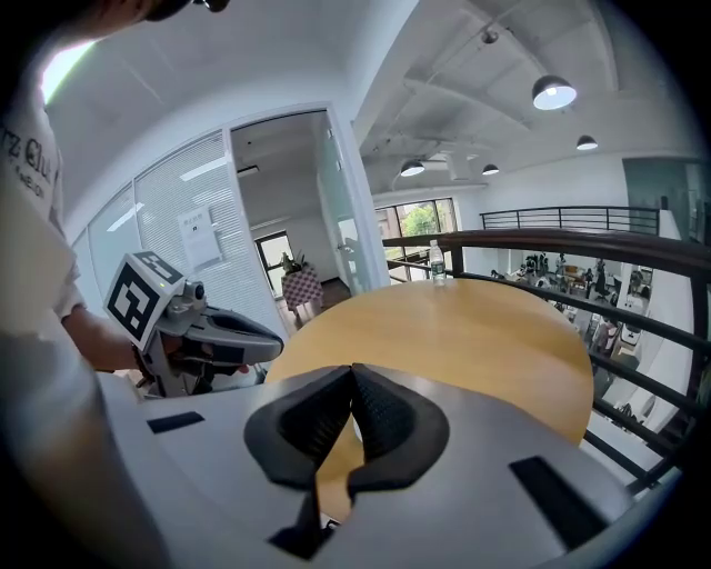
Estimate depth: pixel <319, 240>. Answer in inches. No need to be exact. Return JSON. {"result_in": 170}
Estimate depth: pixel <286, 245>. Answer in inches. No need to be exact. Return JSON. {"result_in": 163}
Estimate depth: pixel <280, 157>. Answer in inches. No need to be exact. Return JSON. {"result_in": 118}
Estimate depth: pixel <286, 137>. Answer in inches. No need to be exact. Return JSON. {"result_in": 100}
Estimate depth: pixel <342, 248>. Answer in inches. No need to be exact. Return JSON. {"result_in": 85}
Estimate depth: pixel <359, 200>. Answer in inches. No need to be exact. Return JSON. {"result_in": 54}
